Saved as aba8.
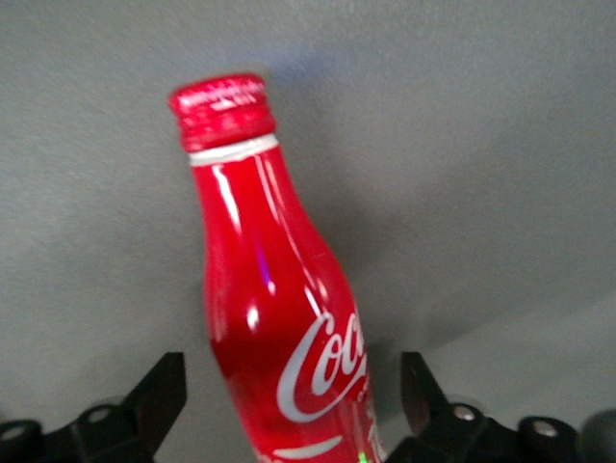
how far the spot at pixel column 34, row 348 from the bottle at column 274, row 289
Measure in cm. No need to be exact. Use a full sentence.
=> Taking depth into account, the spot at pixel column 34, row 348 and the bottle at column 274, row 289 are 11 cm apart.
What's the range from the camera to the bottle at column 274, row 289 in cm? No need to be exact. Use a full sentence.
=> Measured from the camera, the bottle at column 274, row 289 is 11 cm away.
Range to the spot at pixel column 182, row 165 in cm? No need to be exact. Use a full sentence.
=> In camera coordinates, the spot at pixel column 182, row 165 has a depth of 13 cm.
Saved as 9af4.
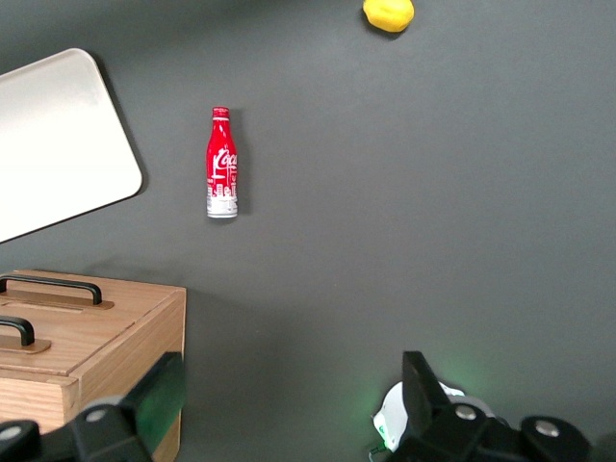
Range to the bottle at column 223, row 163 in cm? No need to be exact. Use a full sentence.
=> Seen from the camera, the bottle at column 223, row 163 lies at a depth of 61 cm.
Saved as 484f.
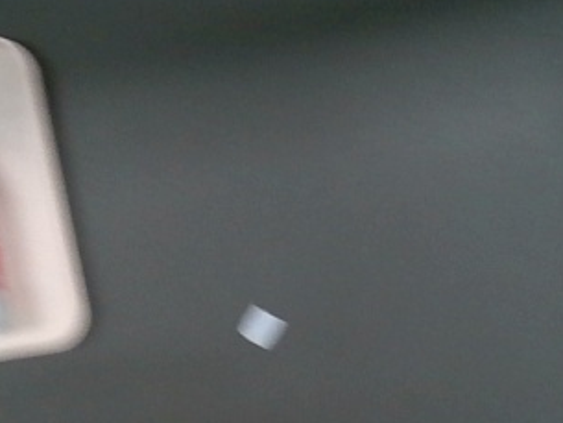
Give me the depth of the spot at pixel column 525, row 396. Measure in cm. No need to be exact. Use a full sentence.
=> Looking through the camera, the spot at pixel column 525, row 396 is about 61 cm away.
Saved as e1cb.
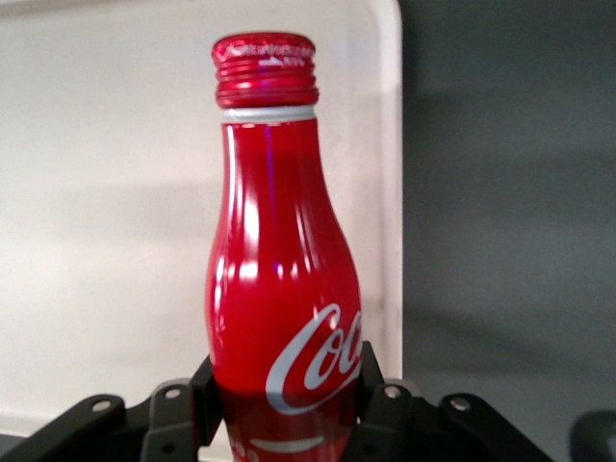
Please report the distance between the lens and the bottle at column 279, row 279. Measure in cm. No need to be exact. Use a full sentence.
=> The bottle at column 279, row 279 has a depth from the camera of 10 cm.
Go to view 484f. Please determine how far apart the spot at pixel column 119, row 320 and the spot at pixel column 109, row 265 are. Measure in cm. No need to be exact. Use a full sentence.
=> The real-world distance between the spot at pixel column 119, row 320 and the spot at pixel column 109, row 265 is approximately 5 cm.
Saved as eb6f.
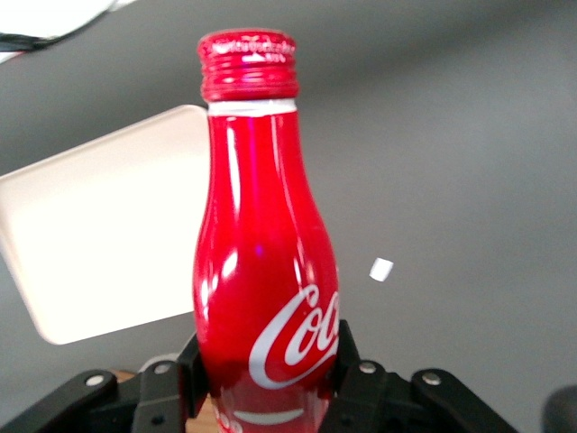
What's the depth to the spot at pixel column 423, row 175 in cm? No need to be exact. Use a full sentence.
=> The camera is separated from the spot at pixel column 423, row 175 by 43 cm.
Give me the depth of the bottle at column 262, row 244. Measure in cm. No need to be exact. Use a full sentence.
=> Judging by eye, the bottle at column 262, row 244 is 10 cm from the camera.
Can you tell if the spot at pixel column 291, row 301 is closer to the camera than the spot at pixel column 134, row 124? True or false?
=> true
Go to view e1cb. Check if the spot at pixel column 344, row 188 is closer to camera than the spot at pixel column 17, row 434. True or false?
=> true
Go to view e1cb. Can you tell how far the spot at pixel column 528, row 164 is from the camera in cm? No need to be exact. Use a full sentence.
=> Judging by eye, the spot at pixel column 528, row 164 is 17 cm from the camera.
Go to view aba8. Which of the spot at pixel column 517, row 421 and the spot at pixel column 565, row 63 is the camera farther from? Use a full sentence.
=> Of the two, the spot at pixel column 517, row 421 and the spot at pixel column 565, row 63, the farther is the spot at pixel column 517, row 421.
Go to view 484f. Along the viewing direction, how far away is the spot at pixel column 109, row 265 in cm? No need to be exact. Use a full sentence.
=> The distance between the lens and the spot at pixel column 109, row 265 is 61 cm.
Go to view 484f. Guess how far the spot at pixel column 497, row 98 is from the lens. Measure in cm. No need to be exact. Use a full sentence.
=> The range from the camera to the spot at pixel column 497, row 98 is 60 cm.
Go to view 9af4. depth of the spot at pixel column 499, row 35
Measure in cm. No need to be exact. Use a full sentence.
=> Judging by eye, the spot at pixel column 499, row 35 is 59 cm from the camera.
